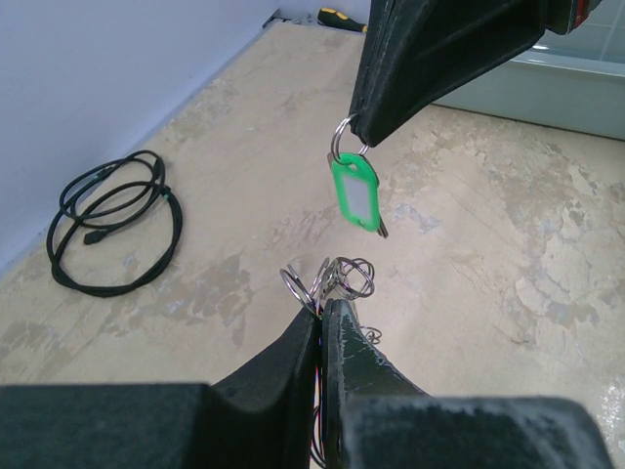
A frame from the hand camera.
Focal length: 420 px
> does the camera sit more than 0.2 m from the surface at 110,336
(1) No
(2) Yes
2
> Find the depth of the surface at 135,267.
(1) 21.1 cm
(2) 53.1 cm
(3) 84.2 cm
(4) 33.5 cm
2
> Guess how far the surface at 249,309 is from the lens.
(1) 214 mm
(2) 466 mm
2
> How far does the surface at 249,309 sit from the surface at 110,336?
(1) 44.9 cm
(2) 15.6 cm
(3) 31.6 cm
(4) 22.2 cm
2
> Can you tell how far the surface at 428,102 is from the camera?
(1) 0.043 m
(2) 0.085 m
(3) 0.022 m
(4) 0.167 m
4
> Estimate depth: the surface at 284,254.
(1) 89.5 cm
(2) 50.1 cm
2
